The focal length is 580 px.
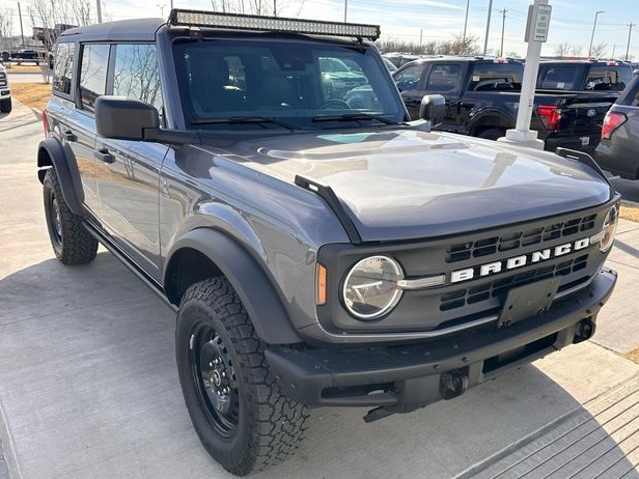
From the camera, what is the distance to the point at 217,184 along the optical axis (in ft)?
8.35

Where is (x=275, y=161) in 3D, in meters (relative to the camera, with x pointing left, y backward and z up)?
(0.20, -2.59, 0.35)

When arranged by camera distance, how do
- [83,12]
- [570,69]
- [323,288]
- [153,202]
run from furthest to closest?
[83,12] → [570,69] → [153,202] → [323,288]

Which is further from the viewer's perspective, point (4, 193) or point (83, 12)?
point (83, 12)

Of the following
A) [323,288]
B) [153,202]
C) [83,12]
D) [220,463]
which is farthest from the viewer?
[83,12]

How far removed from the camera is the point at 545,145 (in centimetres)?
882

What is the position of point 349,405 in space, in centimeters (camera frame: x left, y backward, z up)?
(-11, -209, -60)

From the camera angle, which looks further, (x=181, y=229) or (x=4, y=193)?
(x=4, y=193)

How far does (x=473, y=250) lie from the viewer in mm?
2137

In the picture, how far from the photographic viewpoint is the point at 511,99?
9126 millimetres

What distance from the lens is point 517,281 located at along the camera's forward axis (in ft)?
7.70

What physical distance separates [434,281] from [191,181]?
126cm

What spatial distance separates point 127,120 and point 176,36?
689 mm

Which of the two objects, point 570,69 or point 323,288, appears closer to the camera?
point 323,288

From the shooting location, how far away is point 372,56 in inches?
153

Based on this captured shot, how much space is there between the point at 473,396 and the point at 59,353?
7.99 feet

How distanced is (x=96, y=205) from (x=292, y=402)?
244cm

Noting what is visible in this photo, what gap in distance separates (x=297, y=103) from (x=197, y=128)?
0.65m

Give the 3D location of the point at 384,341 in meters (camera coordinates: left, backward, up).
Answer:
(-0.23, -2.09, -0.37)

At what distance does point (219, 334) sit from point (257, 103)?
55.5 inches

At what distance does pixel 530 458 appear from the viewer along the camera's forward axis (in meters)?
2.69

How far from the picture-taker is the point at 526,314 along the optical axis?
7.78 ft

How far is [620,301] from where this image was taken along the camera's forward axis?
4.39m
